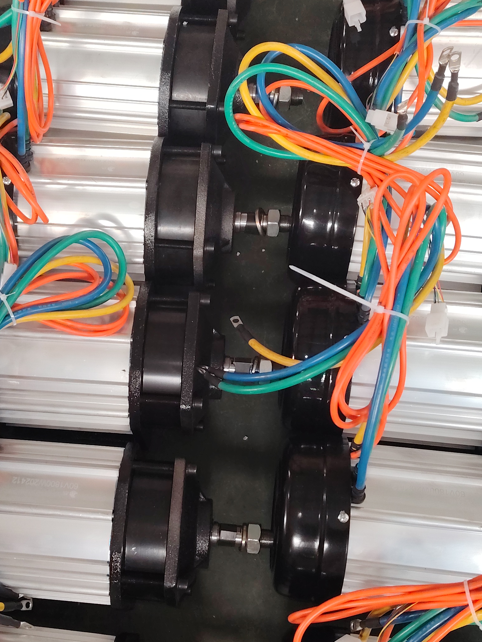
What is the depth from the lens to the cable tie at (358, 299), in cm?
68.8
